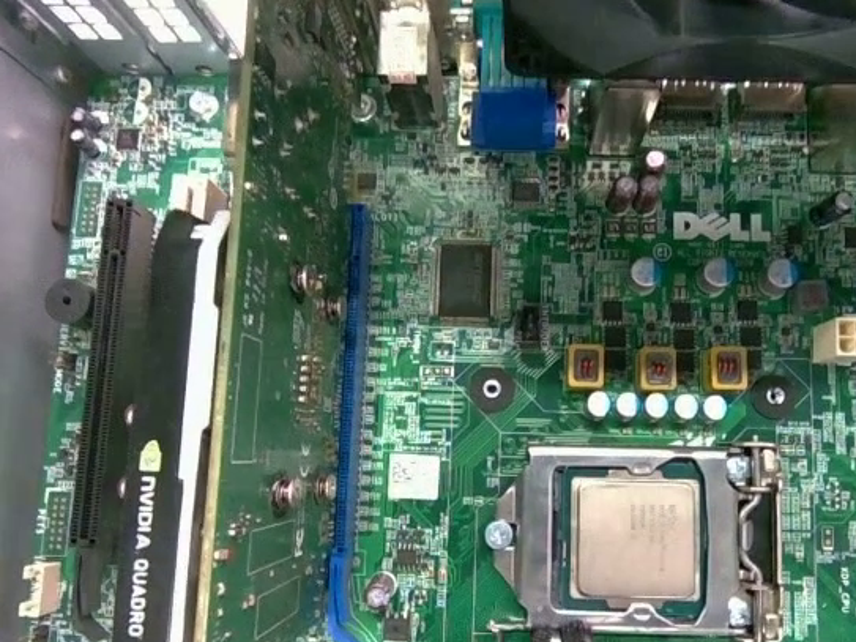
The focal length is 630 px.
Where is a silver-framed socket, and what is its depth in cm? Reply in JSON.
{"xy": [536, 491], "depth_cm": 16.0}
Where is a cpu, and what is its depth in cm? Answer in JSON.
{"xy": [636, 541], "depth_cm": 15.6}
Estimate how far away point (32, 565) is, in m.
0.159
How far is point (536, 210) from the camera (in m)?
0.172
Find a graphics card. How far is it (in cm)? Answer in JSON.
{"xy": [158, 472], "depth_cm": 9.4}
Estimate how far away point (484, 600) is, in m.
0.160
